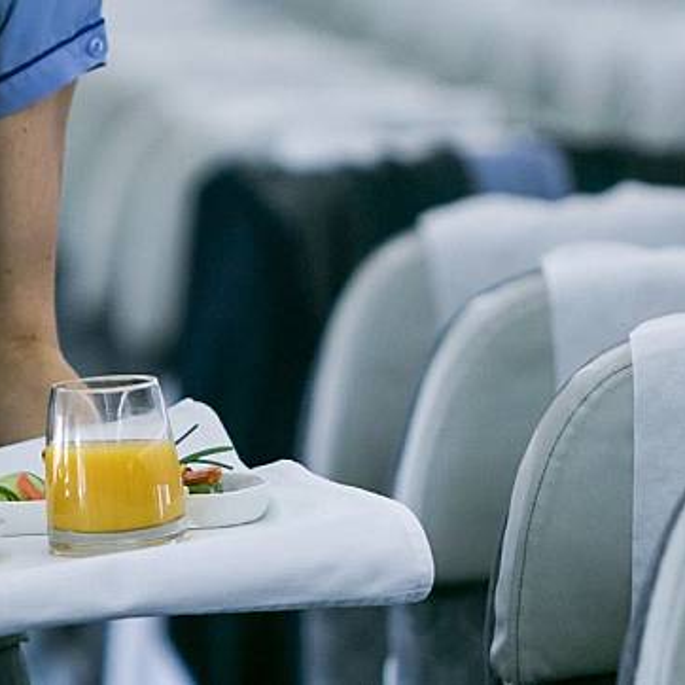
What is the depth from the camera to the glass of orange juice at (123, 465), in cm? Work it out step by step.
Edges: (114, 375), (114, 552)
Physical size parallel to the image plane ≈ 10.3 cm
Size in pixels = 552 − 375 = 177 px
Focal length ≈ 4580 px
Depth = focal length × physical size ÷ size in pixels = 4580 × 10.3 ÷ 177 = 266.5 cm
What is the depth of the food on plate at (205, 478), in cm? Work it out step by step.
Edges: (182, 479), (222, 479)
Physical size parallel to the image plane ≈ 2.3 cm
Size in pixels = 222 − 182 = 40 px
Depth = focal length × physical size ÷ size in pixels = 4580 × 2.3 ÷ 40 = 263.4 cm
